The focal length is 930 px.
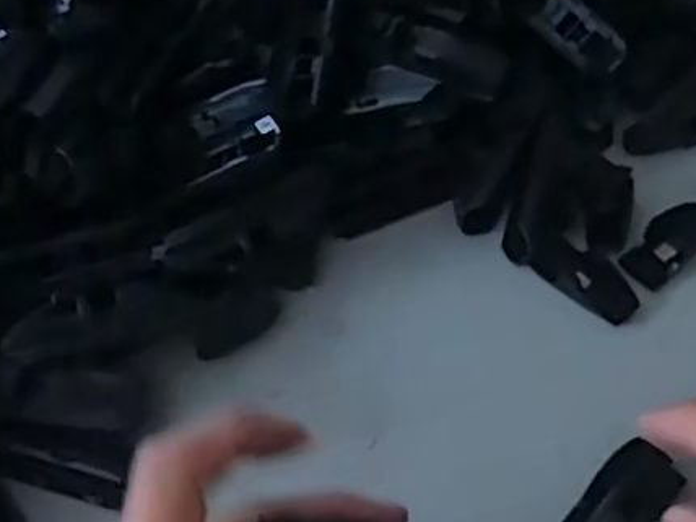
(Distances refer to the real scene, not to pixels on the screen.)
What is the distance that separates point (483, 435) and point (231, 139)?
0.140 m

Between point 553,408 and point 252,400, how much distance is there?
0.357 ft

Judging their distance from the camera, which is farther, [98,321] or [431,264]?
[431,264]

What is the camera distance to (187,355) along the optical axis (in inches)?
13.46

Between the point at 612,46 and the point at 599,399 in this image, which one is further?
the point at 612,46

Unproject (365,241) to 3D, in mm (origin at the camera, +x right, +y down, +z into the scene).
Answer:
(7, -8, 377)

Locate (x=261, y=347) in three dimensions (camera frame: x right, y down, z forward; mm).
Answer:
(-33, 33, 353)

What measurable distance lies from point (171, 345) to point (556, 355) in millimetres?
141

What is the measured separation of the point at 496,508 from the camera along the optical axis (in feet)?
1.050

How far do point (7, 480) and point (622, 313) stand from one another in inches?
9.08

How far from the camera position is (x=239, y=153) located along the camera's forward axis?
1.080 feet

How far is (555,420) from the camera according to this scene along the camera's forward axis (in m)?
0.330

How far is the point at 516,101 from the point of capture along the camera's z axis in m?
0.375

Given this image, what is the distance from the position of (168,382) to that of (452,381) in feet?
0.340

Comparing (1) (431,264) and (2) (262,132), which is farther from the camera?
(1) (431,264)

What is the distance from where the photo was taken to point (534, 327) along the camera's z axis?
34.5 centimetres

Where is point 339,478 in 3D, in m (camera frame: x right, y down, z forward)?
(-0.003, 0.076, 0.324)

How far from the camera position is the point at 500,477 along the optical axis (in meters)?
0.324

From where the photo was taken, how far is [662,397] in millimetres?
332

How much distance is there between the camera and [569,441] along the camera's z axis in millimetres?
326
